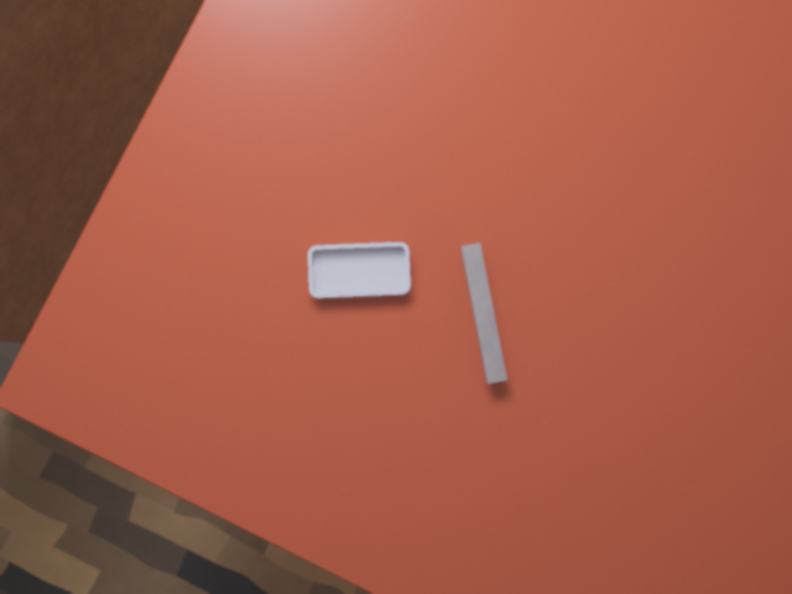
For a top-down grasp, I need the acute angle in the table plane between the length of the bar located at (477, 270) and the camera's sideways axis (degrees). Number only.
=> 79
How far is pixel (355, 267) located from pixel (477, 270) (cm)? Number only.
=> 13.4
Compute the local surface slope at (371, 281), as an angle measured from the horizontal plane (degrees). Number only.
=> 0
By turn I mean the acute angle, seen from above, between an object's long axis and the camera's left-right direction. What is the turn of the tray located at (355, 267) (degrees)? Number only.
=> 2
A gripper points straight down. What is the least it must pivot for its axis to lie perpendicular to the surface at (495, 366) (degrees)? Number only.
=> 0
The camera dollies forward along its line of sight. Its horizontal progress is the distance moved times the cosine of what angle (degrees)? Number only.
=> 85
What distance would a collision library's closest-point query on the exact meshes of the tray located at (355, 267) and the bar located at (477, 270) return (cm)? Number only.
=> 5.8
